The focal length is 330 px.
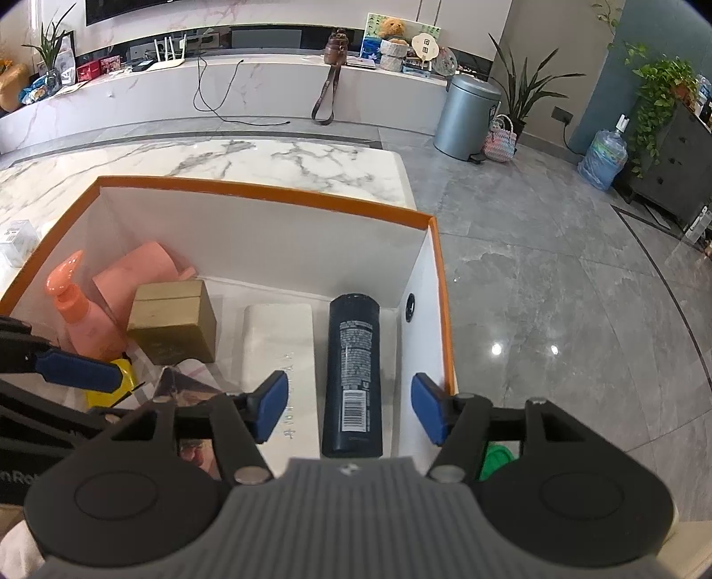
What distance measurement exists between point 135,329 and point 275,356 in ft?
0.349

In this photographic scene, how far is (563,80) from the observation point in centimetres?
143.4

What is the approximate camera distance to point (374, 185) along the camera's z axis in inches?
17.93

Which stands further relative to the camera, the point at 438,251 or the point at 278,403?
the point at 438,251

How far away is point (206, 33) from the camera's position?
1256 millimetres

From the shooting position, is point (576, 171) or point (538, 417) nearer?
point (538, 417)

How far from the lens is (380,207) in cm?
23.0

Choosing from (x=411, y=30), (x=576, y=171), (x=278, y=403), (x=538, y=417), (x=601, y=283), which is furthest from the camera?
(x=576, y=171)

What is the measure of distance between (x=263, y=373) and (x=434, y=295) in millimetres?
130

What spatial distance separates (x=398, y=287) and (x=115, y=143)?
177.9 centimetres

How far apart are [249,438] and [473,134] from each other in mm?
1643

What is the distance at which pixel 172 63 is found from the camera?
1235 mm

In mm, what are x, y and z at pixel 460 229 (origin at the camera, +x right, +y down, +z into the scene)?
(383, -244, 1105)

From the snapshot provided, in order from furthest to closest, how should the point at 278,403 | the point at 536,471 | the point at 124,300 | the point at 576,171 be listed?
1. the point at 576,171
2. the point at 124,300
3. the point at 278,403
4. the point at 536,471

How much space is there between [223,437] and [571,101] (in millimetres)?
2471

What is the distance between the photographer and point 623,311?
991mm

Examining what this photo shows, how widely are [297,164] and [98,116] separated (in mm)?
1845

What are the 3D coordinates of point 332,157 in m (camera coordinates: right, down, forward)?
(-0.028, -0.223, 0.492)

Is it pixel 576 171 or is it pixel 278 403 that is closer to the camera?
pixel 278 403

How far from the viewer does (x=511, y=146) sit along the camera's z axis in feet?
4.858

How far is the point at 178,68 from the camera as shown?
121.1 cm

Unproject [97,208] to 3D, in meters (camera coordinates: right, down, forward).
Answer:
(-0.227, -0.082, 0.228)

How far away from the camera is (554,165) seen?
174.2 cm
